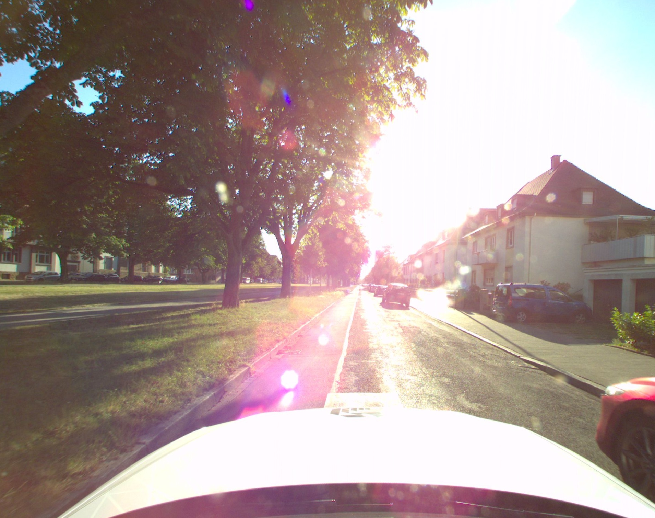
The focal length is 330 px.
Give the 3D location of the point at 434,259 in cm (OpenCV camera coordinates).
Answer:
(1707, 5, 5113)

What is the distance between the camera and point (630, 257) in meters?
18.3

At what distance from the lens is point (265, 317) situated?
12480mm

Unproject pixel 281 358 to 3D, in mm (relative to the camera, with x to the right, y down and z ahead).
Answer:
(-990, 2190, 7388)

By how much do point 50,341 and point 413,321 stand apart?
1188 centimetres

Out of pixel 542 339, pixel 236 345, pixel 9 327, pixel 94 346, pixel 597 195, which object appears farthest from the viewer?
pixel 597 195

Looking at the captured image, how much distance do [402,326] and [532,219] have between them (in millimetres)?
17029

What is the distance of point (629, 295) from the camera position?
44.5 feet

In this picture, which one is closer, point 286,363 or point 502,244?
point 286,363

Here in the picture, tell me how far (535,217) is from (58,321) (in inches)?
1041

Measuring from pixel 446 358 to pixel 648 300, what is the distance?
12518mm

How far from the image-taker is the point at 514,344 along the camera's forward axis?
9.33 metres

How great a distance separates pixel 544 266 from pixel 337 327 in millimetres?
18723

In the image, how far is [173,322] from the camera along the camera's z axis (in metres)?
10.2

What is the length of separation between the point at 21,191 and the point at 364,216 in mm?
21718

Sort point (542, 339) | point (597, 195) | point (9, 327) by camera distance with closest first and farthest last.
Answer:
point (9, 327)
point (542, 339)
point (597, 195)

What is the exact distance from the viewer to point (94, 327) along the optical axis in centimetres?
839

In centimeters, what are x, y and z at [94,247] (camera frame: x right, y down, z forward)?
(-2309, -99, 3548)

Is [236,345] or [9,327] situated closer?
[236,345]

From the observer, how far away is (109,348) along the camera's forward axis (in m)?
6.20

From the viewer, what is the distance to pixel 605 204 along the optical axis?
23058 millimetres

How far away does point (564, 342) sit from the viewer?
30.9ft

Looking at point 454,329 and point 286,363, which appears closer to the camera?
point 286,363
